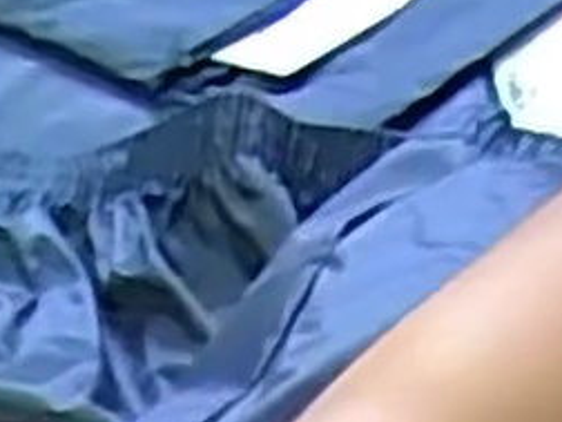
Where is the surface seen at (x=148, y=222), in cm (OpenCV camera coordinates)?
(-3.7, 0.3, 48.5)

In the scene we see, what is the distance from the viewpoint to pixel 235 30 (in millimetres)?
614

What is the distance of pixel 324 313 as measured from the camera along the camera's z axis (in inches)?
14.67

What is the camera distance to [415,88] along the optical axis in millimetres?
561

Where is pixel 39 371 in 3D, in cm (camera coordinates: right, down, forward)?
(-5.8, 3.9, 41.9)

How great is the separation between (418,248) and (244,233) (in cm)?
8.7

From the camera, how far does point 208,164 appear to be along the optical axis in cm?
48.7

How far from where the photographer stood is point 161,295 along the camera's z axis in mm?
450

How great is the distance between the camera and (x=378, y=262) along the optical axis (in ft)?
1.27

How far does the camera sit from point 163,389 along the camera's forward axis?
1.423 ft

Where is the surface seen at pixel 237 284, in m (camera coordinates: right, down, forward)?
(-0.011, 0.019, 0.452)

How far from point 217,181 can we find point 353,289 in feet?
0.37

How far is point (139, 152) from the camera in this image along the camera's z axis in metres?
0.51

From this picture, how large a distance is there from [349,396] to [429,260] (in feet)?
0.39

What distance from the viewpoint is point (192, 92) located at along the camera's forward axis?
59.2 cm
